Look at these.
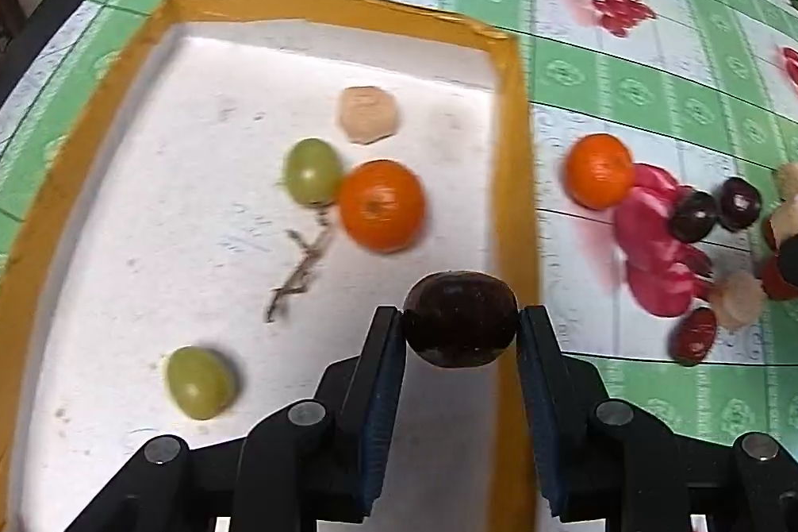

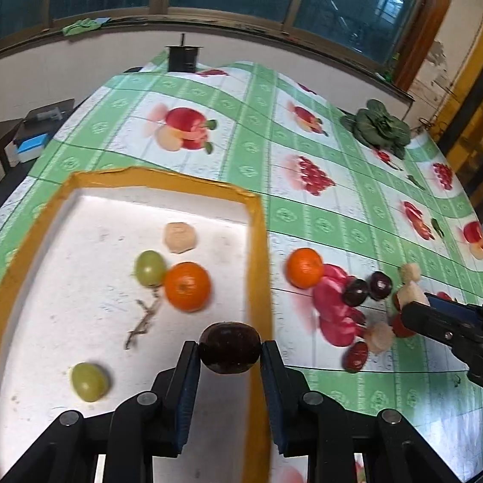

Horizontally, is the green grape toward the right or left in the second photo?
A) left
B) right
A
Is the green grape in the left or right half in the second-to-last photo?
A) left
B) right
A
